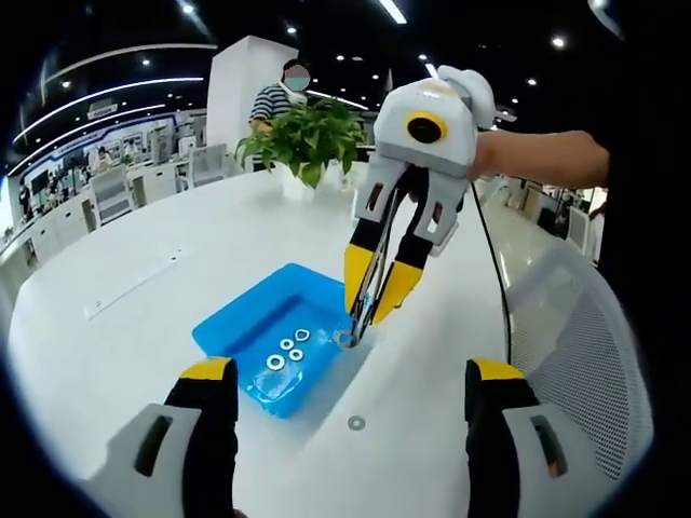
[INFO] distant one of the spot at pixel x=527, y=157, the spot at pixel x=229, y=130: the spot at pixel x=229, y=130
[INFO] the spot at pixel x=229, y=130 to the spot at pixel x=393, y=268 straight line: 342cm
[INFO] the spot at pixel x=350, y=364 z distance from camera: 24cm
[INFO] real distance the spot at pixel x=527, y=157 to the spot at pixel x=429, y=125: 17cm
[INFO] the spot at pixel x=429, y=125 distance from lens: 12cm
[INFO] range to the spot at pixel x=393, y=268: 15cm
